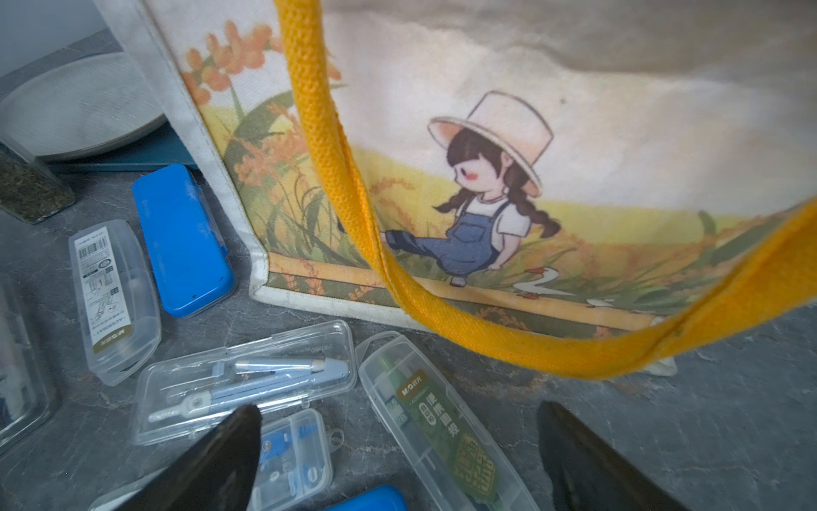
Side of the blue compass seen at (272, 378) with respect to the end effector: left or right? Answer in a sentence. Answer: Compared with the jaws, the blue compass seen at (272, 378) is off to the left.
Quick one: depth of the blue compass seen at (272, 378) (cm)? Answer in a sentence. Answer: Relative to the camera, the blue compass seen at (272, 378) sits at a depth of 19.2 cm.
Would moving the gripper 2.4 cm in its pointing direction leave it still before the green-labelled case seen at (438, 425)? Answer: yes
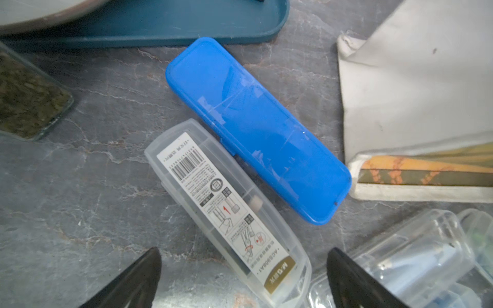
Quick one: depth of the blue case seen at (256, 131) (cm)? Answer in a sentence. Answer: Relative to the camera, the blue case seen at (256, 131) sits at a depth of 12.7 cm.
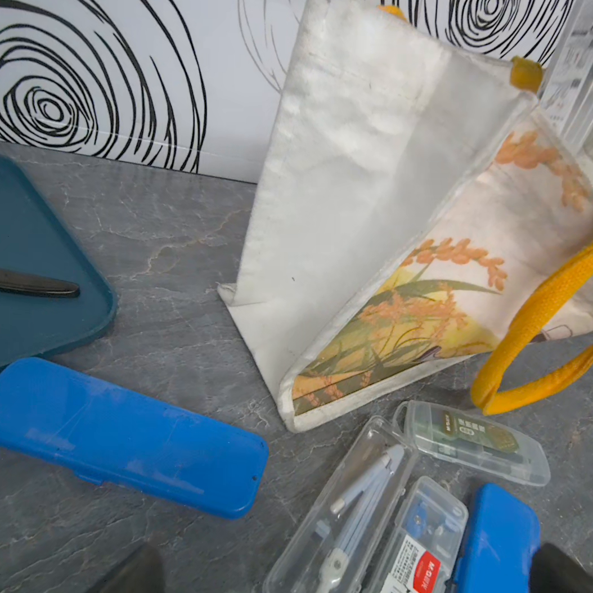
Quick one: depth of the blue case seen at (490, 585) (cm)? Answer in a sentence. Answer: Relative to the camera, the blue case seen at (490, 585) sits at a depth of 24.1 cm.
